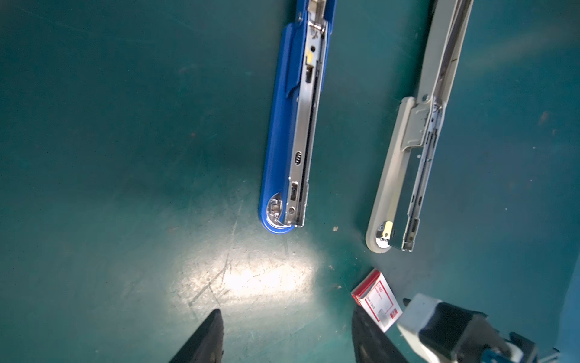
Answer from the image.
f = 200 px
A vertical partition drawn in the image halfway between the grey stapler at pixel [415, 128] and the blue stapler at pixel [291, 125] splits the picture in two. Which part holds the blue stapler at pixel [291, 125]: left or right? Left.
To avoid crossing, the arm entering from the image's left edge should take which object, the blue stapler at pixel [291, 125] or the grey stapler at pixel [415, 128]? The blue stapler.
